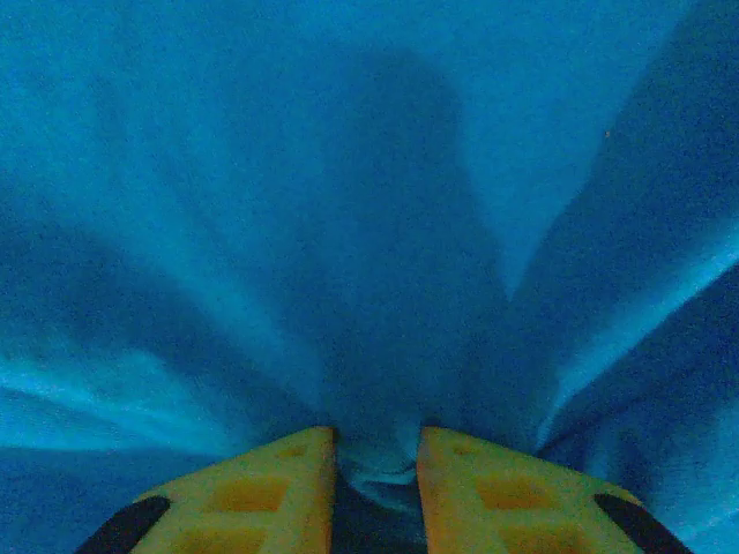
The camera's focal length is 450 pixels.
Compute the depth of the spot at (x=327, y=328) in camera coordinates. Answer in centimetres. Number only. 8.3
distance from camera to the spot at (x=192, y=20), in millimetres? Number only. 69
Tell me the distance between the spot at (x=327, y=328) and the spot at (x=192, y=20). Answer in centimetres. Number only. 5.4
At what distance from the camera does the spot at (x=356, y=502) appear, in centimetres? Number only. 9.0
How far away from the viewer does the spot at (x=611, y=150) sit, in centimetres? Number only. 7.2
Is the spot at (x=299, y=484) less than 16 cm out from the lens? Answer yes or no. yes
